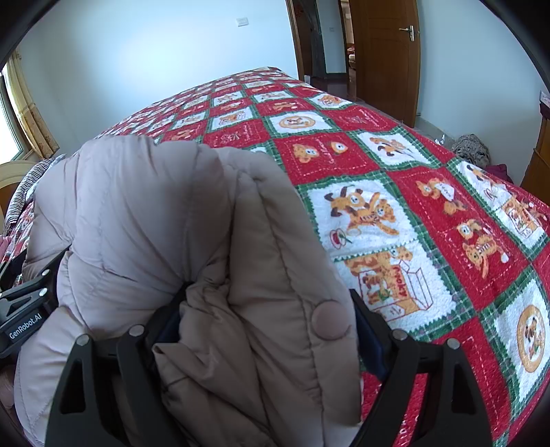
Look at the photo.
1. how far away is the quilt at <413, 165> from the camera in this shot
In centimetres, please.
Looks like 18.6 cm.
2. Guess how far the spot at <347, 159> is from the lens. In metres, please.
About 0.205 m.
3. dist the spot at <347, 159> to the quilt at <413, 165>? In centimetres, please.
About 7.9 cm, straight-line.
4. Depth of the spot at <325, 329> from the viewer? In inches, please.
Approximately 2.8 in.
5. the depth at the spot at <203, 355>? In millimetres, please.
The spot at <203, 355> sits about 62 mm away.
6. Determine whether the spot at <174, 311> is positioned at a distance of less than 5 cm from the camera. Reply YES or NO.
NO.
